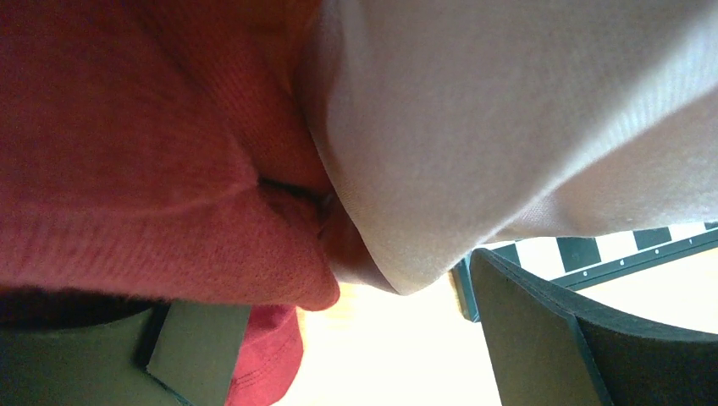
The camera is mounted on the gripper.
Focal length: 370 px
For this image, determine the depth of the spot at pixel (584, 370). Measure in cm.
7.1 cm
Given the spot at pixel (446, 321) and the spot at pixel (149, 375), return the one farther from the camera.
The spot at pixel (446, 321)
Camera distance of the spot at pixel (236, 337), in cm?
12.5 cm
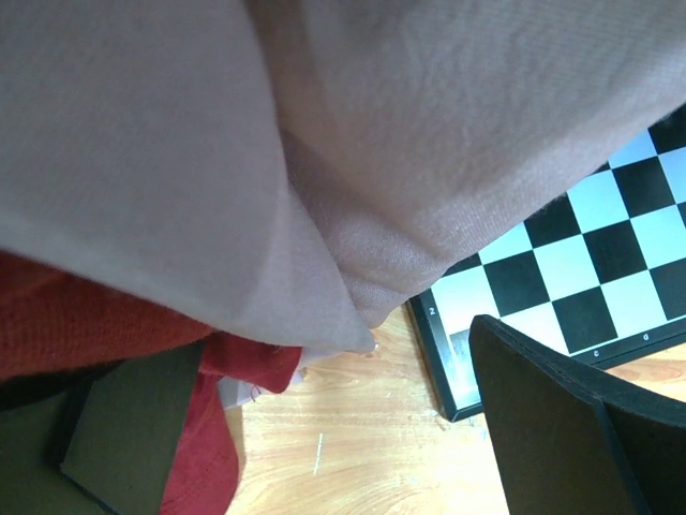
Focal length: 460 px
For this image, determine the depth of the spot at pixel (65, 430). Measure in cm.
7.5 cm
Given the spot at pixel (164, 381) and the spot at pixel (326, 376), return the one farther from the camera.
The spot at pixel (326, 376)
Camera distance of the spot at pixel (47, 398), in cm?
7.2 cm
